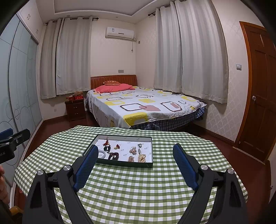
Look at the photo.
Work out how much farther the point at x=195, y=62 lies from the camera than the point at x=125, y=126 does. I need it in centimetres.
Approx. 53.3 centimetres
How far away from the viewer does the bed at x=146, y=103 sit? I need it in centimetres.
Approx. 119.8 centimetres
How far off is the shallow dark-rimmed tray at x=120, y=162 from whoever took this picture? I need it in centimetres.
Approx. 41.0 centimetres
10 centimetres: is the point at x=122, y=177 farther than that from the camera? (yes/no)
Yes
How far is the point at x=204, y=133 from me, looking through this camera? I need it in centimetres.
Approx. 149.1 centimetres
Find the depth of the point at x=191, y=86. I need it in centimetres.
Approx. 155.2 centimetres
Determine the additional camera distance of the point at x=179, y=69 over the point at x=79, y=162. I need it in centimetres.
Approx. 157.9 centimetres
